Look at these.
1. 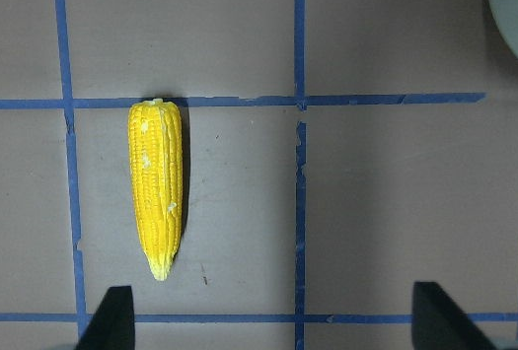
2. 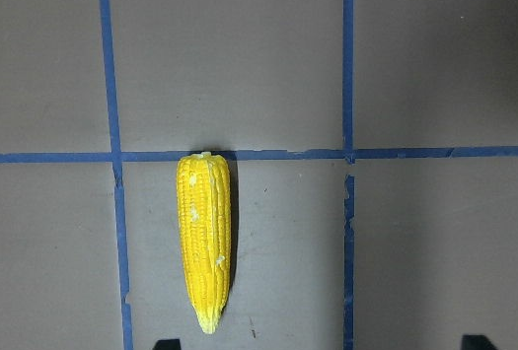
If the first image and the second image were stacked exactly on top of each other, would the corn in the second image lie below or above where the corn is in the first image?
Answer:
Below
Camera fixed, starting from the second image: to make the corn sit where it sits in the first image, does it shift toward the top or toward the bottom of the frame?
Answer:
Toward the top
